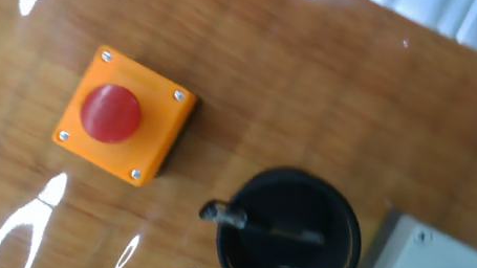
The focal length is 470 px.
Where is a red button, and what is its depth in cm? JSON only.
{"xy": [124, 117], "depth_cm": 30.8}
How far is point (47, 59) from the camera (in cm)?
39.9
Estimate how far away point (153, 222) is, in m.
0.396
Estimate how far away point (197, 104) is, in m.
0.392
